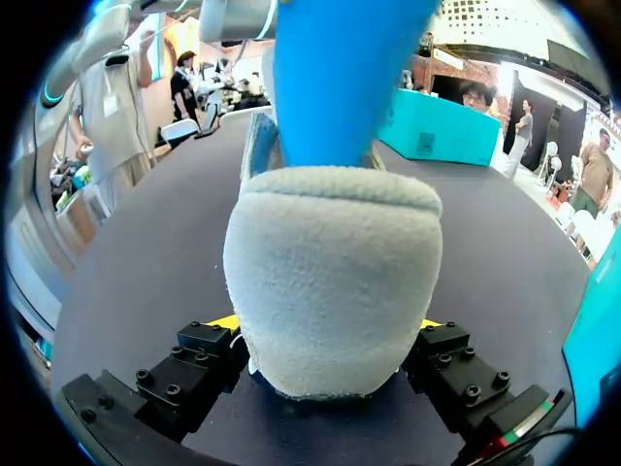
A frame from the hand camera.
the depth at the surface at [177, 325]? 4.8 inches
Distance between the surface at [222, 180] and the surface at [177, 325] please 9.8 inches
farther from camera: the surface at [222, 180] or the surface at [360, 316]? the surface at [222, 180]
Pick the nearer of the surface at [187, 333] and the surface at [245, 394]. the surface at [187, 333]
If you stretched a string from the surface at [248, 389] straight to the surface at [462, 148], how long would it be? 21.1 inches
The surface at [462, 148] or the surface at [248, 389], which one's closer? the surface at [248, 389]
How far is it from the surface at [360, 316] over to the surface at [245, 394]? 4.0 inches
